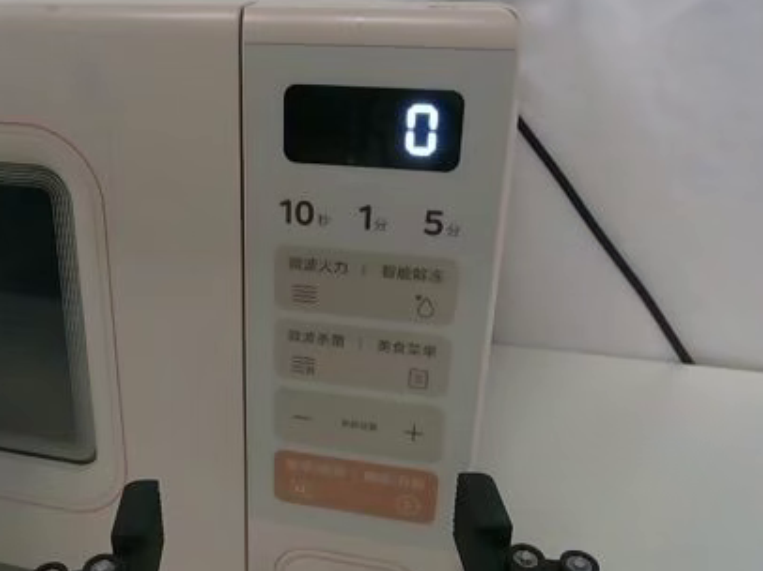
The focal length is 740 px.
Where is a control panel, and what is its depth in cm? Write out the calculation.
Position in the image: (373, 344)
Edges: (247, 324), (489, 324)
Span in pixels = 489 - 247 = 242 px
Physical span ≈ 7.9 cm
Depth = focal length * physical span / span in pixels = 740 * 7.9 / 242 = 24.2 cm
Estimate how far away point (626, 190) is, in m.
0.50
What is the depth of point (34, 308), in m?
0.28
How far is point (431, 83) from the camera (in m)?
0.21
